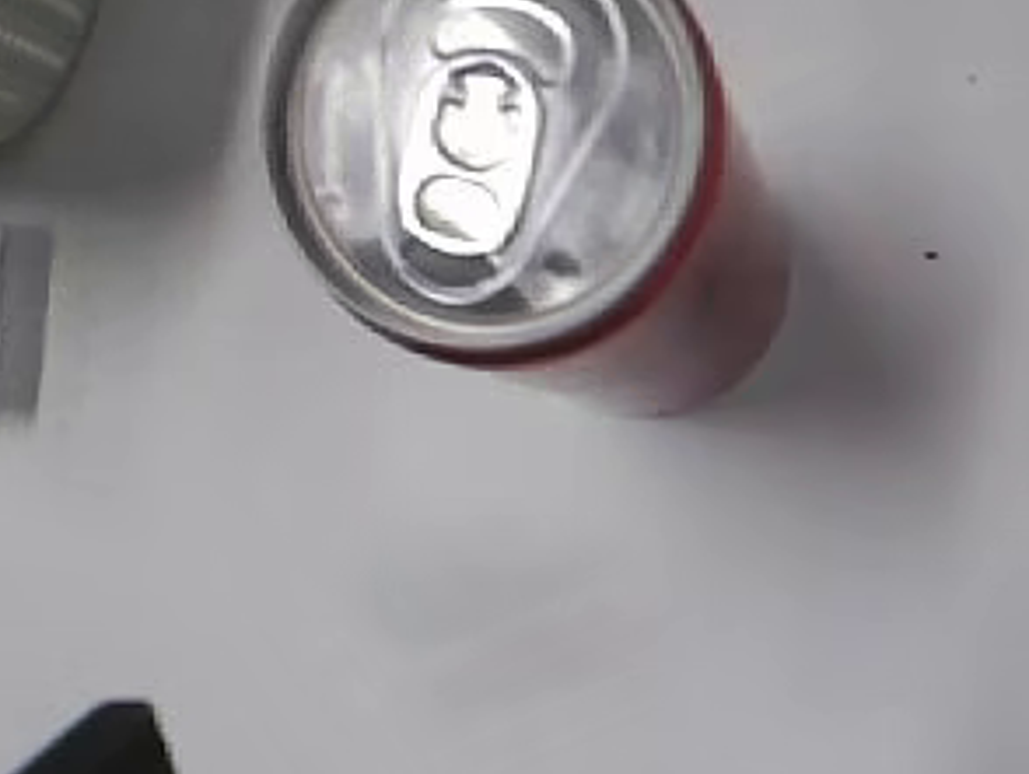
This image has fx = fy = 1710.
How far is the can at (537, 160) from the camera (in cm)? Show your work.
True span ≈ 5.5 cm
Edges: (305, 251), (723, 88)
Apparent span = √((723 − 305)² + (251 − 88)²) = 449 px
Depth = focal length × true span / apparent span = 1710 × 5.5 / 449 = 20.9 cm
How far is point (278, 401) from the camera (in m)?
0.353
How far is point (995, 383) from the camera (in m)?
0.330
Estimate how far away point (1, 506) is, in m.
0.361
